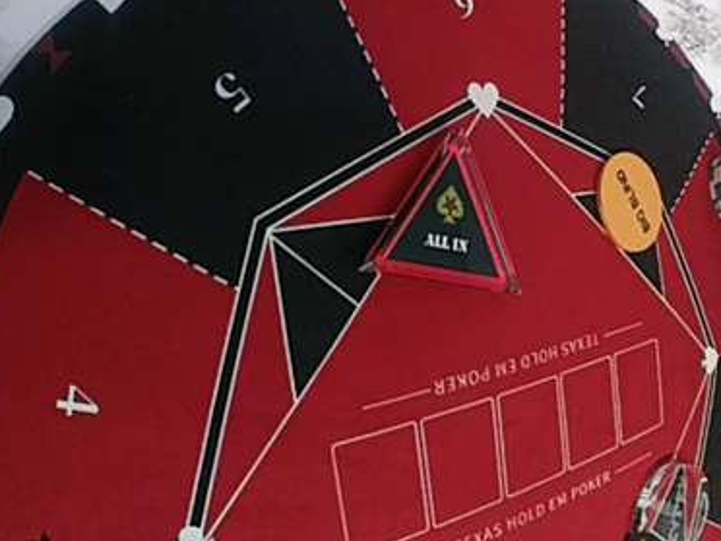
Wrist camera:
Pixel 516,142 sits 27.4 cm from the camera.
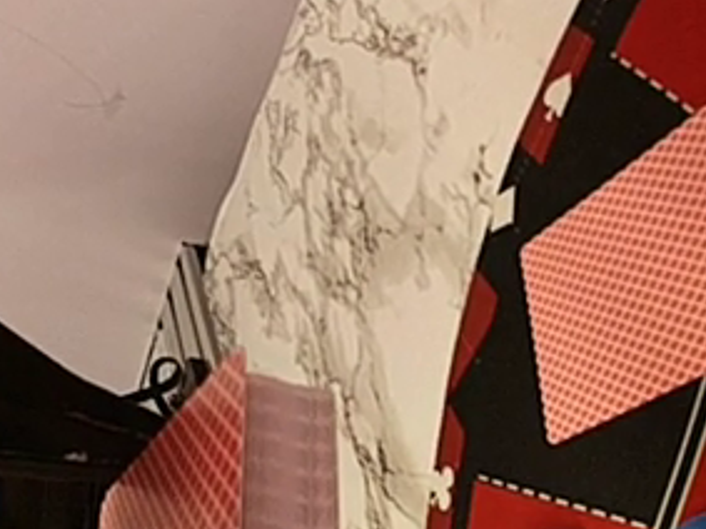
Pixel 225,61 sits 58.0 cm from the camera.
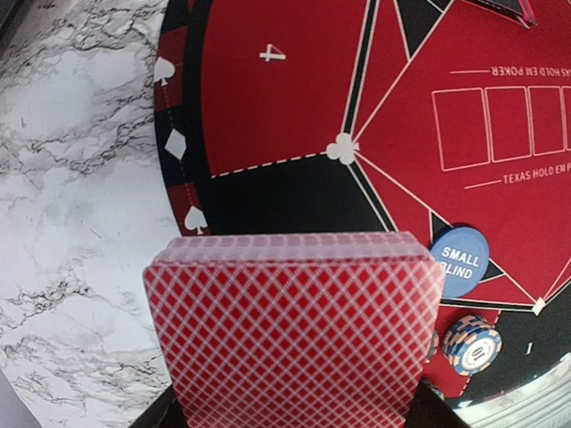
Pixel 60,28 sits 14.1 cm from the camera.
